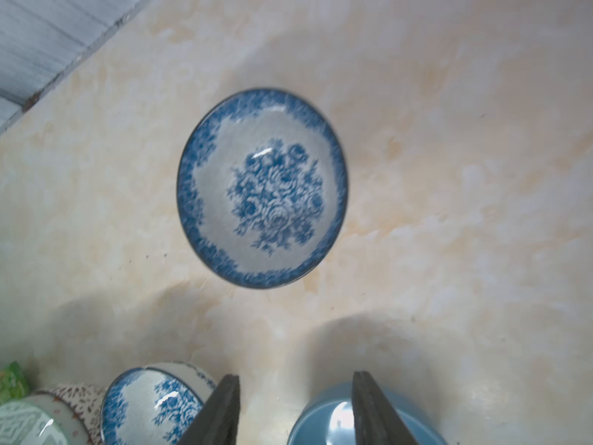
The side of the gripper that the plain blue bowl near (323, 425) is on is the right.
The horizontal offset in the image from the tool tip to the blue-white floral bowl near (261, 183) is 2.8 cm to the left.
In this camera frame, the fingers aim at the plain blue bowl near (323, 425) once they move down.
